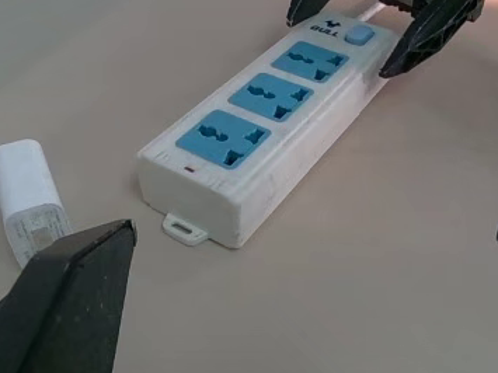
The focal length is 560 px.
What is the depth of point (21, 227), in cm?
23.2
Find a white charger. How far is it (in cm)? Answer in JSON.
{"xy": [34, 218], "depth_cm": 23.2}
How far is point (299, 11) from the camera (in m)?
0.335
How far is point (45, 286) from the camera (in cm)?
7.0
